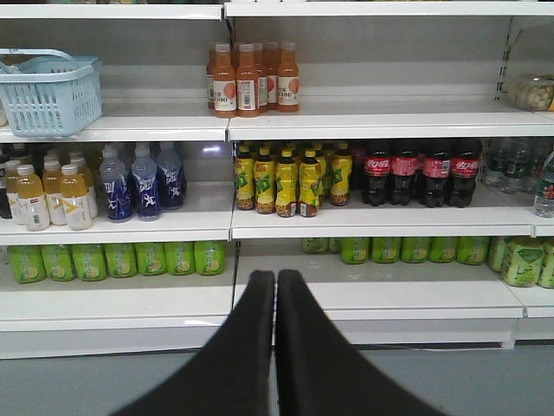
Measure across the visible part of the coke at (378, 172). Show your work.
Real size ~ 6.3 cm
Opposite edges: (363, 171), (387, 173)
Apparent size = sqrt((387 - 363)**2 + (173 - 171)**2) = 24 px
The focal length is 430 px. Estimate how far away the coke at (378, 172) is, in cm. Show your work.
Distance from the camera = focal length * real size / apparent size = 430 * 6.3 / 24 = 112.9 cm
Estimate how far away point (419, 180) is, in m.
1.157
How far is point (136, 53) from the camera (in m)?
1.379
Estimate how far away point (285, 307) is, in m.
0.086
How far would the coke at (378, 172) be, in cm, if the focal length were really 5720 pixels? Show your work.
Distance from the camera = focal length * real size / apparent size = 5720 * 6.3 / 24 = 1501.5 cm
